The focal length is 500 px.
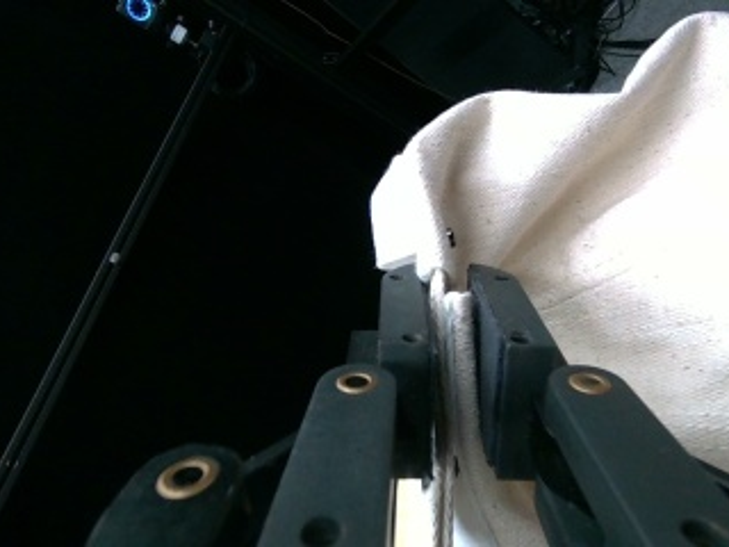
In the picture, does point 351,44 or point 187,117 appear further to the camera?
point 351,44

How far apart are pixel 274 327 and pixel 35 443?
0.530m

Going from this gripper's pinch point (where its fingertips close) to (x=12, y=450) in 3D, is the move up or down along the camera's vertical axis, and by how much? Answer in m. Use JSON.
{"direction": "down", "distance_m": 0.326}

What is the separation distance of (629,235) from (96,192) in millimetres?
1179

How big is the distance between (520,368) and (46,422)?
1174 mm

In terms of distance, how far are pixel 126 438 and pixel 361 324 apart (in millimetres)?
627

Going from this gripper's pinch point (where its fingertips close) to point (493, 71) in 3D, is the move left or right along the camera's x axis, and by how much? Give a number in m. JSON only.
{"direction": "right", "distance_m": 0.390}

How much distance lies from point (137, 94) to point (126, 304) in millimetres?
482

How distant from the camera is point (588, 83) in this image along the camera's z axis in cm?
154.3

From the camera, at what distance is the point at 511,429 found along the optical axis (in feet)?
0.251

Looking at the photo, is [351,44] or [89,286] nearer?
[89,286]

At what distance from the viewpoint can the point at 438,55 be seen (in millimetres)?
1465

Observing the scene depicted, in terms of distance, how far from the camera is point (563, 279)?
146 mm

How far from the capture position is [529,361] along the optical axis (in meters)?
0.073

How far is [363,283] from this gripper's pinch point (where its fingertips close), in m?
1.324

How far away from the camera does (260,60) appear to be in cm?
132.0

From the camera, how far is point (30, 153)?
1.059m

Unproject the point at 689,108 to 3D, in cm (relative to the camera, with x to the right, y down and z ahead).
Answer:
(9.2, -4.7, 13.3)

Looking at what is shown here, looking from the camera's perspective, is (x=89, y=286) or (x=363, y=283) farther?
(x=363, y=283)

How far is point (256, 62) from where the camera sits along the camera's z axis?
1319mm

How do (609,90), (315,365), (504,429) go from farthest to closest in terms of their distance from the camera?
(609,90) > (315,365) > (504,429)

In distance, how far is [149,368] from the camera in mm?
1122

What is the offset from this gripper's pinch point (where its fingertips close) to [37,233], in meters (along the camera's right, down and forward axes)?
(-0.675, -0.087, 0.937)

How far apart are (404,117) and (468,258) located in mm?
1438

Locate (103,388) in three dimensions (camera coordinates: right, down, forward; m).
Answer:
(-0.540, 0.240, 1.071)

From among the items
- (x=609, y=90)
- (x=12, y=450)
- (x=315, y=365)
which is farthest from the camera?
(x=609, y=90)

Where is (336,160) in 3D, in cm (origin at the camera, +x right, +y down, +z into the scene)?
(-7.8, -32.4, 143.6)
